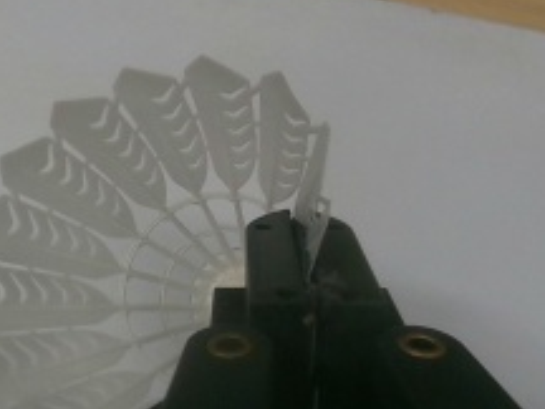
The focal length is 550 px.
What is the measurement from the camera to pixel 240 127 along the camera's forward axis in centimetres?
16.7

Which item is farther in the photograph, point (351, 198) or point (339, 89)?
point (339, 89)

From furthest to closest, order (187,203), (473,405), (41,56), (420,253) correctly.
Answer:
(41,56), (420,253), (187,203), (473,405)

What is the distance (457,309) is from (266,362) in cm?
17.6

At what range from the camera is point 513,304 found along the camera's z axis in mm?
228

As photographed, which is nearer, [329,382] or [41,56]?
[329,382]

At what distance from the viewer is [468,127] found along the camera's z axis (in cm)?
28.2

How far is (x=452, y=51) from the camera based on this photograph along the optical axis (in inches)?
12.30

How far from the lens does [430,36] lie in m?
0.319

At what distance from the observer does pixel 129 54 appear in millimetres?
305

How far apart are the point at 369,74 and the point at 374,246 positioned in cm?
10.6

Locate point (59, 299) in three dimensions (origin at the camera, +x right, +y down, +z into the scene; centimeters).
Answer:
(-5.9, 2.6, 14.8)

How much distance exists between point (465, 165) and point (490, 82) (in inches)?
2.38

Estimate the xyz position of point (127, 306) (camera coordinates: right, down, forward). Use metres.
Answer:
(-0.044, 0.031, 0.162)

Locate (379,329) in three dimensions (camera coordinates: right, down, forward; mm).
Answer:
(15, 18, 79)

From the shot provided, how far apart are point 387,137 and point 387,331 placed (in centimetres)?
21.1

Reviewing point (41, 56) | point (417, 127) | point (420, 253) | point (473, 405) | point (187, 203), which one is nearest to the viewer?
point (473, 405)

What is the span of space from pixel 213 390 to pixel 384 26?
29.6cm

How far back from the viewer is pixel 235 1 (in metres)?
0.333

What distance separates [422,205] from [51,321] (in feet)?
0.561

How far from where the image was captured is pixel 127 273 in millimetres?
164

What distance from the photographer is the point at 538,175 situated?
26.6 cm

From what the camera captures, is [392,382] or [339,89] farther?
[339,89]
